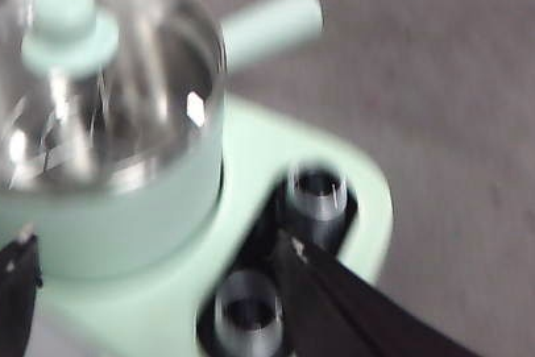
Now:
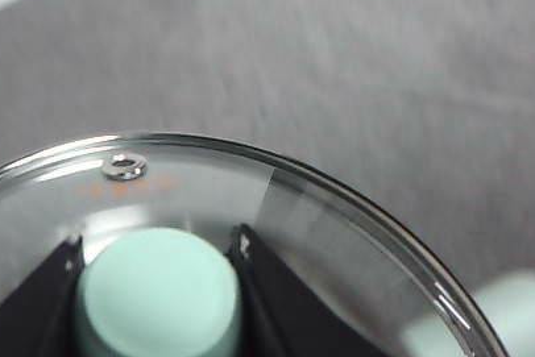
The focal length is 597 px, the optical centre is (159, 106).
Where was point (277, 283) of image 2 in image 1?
on the gripper
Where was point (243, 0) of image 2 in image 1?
out of view
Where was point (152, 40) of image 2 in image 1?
out of view
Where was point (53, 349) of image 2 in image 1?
on the gripper
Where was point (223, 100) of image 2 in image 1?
out of view
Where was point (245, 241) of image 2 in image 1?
on the gripper
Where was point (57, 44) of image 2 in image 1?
out of view
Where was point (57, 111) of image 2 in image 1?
out of view
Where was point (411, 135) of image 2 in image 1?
out of view
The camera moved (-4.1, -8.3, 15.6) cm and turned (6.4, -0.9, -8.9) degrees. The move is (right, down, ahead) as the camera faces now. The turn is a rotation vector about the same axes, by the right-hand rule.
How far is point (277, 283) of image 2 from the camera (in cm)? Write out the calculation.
Match in image 1: it moves with the camera, so can't triangulate
Estimated depth ≈ 9.4 cm
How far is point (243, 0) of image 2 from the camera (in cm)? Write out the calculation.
Match in image 1: out of view, so can't triangulate
Estimated depth ≈ 62.5 cm
